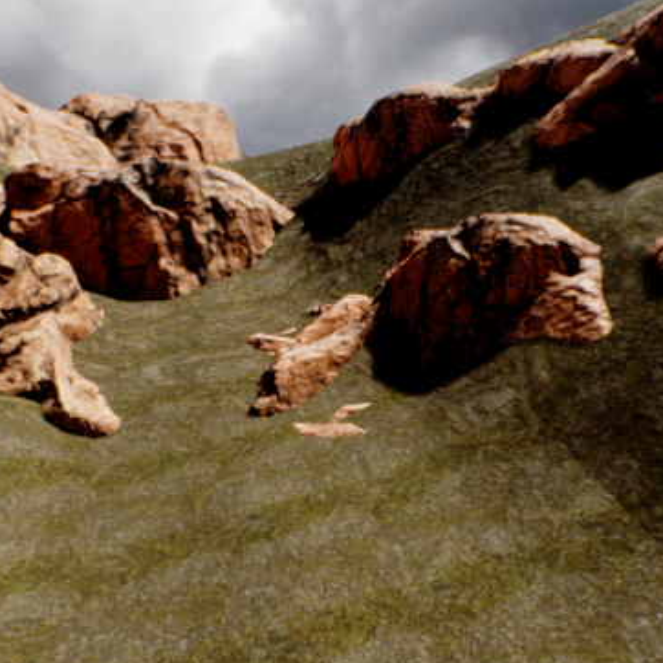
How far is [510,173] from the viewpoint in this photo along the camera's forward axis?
21.4m

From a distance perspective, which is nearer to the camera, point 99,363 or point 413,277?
point 413,277

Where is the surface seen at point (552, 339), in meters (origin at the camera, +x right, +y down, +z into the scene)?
(5.47, 0.26, 14.54)

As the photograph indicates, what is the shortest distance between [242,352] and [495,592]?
39.9ft

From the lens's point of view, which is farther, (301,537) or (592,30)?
(592,30)

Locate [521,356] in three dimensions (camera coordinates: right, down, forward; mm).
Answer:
(4748, 677, 14659)

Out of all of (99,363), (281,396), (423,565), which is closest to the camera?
(423,565)

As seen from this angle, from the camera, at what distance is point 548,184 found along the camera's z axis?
1943 cm

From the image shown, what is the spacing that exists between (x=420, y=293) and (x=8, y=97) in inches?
1973

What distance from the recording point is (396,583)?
33.8 feet

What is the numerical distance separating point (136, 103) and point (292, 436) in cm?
5487

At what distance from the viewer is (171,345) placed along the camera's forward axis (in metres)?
20.7

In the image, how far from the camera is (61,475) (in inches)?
558

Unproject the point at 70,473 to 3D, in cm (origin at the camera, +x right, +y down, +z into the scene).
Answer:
(-649, 358, 1432)

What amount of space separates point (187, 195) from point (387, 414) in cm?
1615

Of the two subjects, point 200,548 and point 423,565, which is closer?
point 423,565

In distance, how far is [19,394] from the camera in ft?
55.0

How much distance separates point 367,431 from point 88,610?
24.0 feet

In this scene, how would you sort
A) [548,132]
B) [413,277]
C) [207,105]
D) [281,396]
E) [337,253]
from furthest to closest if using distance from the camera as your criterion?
[207,105], [337,253], [548,132], [413,277], [281,396]

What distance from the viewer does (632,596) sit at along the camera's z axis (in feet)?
29.9

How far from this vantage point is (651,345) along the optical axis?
13.0m

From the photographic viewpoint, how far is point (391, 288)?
18.9m

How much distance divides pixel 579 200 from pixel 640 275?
13.6 feet
